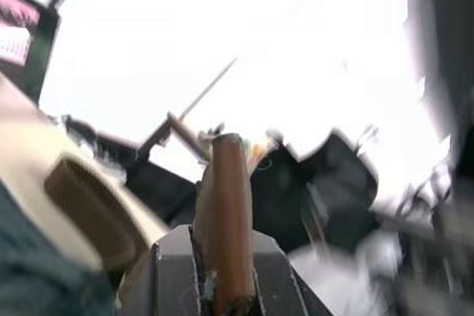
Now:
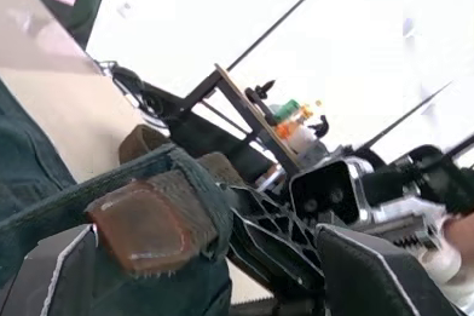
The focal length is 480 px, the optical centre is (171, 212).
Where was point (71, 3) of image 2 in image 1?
[22, 63]
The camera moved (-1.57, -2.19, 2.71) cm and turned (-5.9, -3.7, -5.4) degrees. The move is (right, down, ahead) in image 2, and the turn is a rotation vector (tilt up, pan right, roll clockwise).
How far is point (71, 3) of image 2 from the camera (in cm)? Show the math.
In image 1: (22, 63)
Lens distortion: small
Without the rotation = (22, 63) rotated by (5.9, 3.7, 5.4) degrees = (67, -2)
Shift in y = -2 - 3 = -5 px, too small to triangulate
Depth ≈ 98.3 cm
